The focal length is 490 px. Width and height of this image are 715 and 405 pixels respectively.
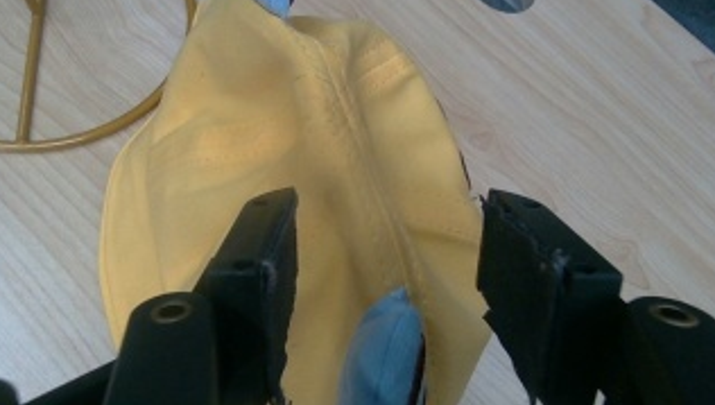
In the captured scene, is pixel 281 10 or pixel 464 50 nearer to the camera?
pixel 281 10

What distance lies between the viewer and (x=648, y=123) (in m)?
0.327

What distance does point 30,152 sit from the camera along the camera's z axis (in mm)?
231

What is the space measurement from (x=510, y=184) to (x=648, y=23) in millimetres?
181

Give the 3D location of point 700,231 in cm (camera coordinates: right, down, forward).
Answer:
(21.0, 1.8, 30.7)

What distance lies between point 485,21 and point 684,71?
0.150 m

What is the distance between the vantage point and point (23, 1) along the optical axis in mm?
257

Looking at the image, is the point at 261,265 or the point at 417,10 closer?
the point at 261,265

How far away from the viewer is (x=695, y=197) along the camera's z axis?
31.5cm

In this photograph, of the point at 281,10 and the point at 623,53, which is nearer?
the point at 281,10

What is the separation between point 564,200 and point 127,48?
0.854 feet

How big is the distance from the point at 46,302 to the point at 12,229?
0.125 ft

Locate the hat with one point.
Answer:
(315, 127)

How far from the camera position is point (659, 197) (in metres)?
0.309

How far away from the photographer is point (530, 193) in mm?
289

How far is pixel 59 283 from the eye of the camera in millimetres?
216

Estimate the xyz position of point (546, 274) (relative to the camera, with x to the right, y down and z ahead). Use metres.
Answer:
(0.029, 0.011, 0.076)

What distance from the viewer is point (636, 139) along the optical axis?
32.0cm
